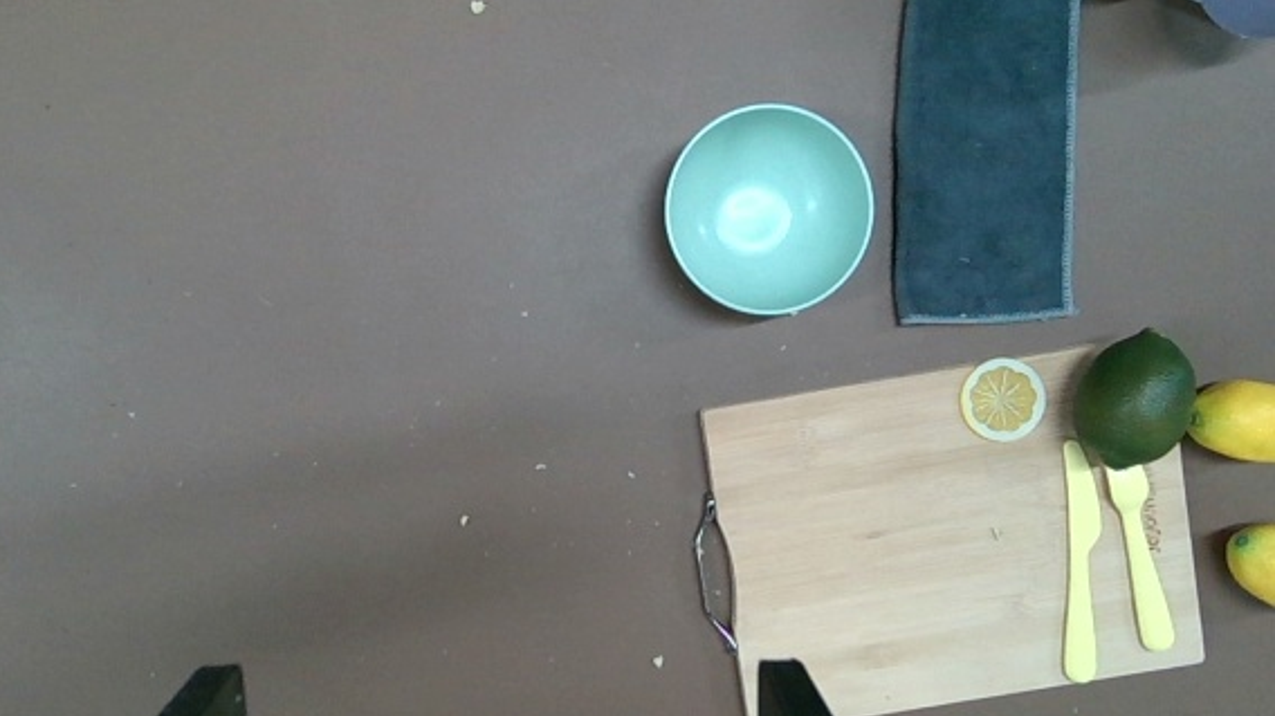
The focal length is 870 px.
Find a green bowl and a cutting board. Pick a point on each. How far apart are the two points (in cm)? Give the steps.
Green bowl: at (768, 189), depth ~ 58.8 cm
Cutting board: at (894, 537), depth ~ 60.4 cm
Offset in the image plane ~ 25.6 cm
Depth offset = 60.4 - 58.8 = 1.6 cm
Straight-line distance = sqrt(offset in the image plane**2 + depth offset**2) = sqrt(25.6**2 + 1.6**2) = 25.6 cm
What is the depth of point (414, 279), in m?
0.604
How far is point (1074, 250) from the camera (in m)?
0.601
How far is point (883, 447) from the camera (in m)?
0.601
